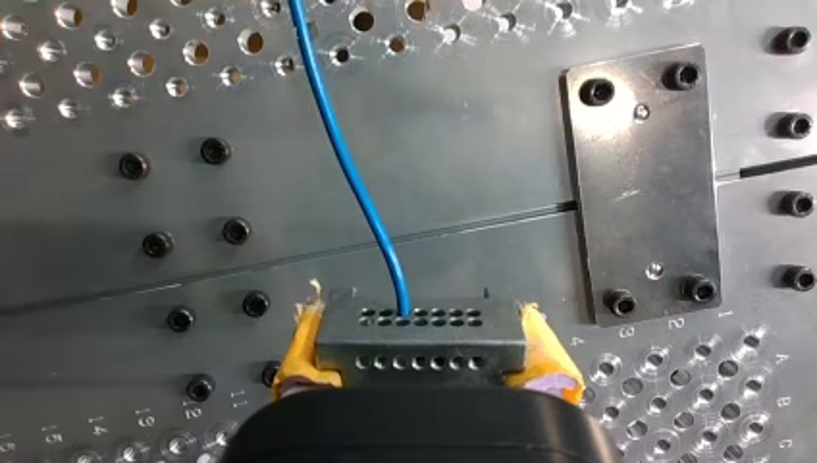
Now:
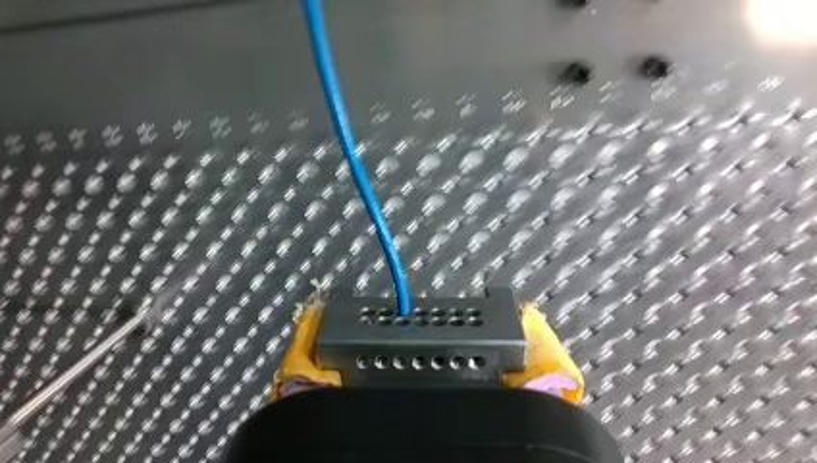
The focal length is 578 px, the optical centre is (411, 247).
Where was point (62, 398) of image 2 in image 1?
out of view
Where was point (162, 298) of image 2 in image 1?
out of view
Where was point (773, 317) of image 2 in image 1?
out of view
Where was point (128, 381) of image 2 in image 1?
out of view
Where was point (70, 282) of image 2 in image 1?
out of view
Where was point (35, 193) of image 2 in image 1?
out of view
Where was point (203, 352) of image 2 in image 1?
out of view
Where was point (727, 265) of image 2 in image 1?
out of view
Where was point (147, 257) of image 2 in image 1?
out of view
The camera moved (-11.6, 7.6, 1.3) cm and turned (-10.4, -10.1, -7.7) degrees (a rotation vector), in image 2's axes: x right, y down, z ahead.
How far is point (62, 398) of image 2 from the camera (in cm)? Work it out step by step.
In image 1: out of view, so can't triangulate
Depth ~ 38.0 cm
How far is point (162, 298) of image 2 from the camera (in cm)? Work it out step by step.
In image 1: out of view, so can't triangulate
Depth ~ 32.9 cm
